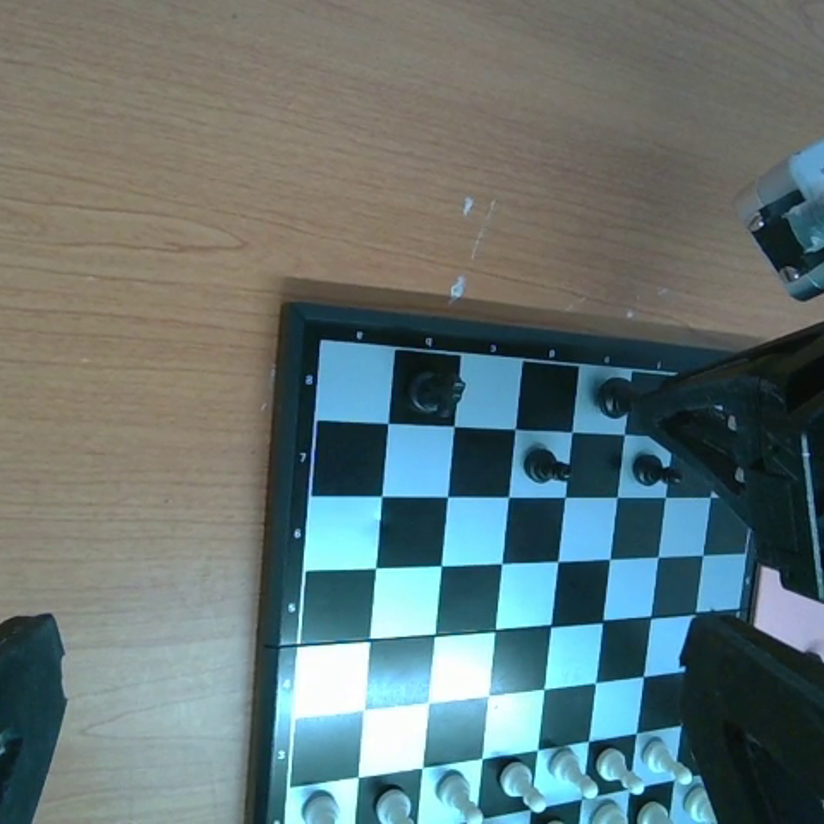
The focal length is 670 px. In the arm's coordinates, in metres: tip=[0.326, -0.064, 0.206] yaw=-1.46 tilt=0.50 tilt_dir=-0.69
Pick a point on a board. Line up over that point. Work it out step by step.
Board: at (467, 617)
Where the gripper would land: (198, 460)
Offset right in the picture ≈ 0.117 m
Offset up in the picture ≈ -0.077 m
Picture right, in the arm's axes = (cos(yaw), sin(yaw)) = (cos(-1.46), sin(-1.46)) = (0.111, -0.994)
Picture up, in the arm's axes = (-sin(yaw), cos(yaw)) = (0.994, 0.111)
Move = offset right × picture right + offset up × picture up = 0.117 × (0.111, -0.994) + (-0.077) × (0.994, 0.111) = (-0.064, -0.125) m
New position = tip + move = (0.326, -0.064) + (-0.064, -0.125) = (0.262, -0.189) m
Distance to move = √((-0.064)² + (-0.125)²) = 0.140 m
Lined up before the move (within 0.02 m)? 0.140 ≥ 0.02, so no
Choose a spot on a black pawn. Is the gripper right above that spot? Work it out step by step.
Black pawn: at (651, 471)
Where the gripper would land: (198, 460)
Offset right in the picture ≈ 0.215 m
Offset up in the picture ≈ -0.015 m
Picture right, in the arm's axes = (cos(yaw), sin(yaw)) = (cos(-1.46), sin(-1.46)) = (0.111, -0.994)
Picture up, in the arm's axes = (-sin(yaw), cos(yaw)) = (0.994, 0.111)
Move = offset right × picture right + offset up × picture up = 0.215 × (0.111, -0.994) + (-0.015) × (0.994, 0.111) = (0.009, -0.215) m
New position = tip + move = (0.326, -0.064) + (0.009, -0.215) = (0.335, -0.279) m
Distance to move = √(0.009² + (-0.215)²) = 0.215 m
Lined up (within 0.02 m)? 0.215 ≥ 0.02, so no
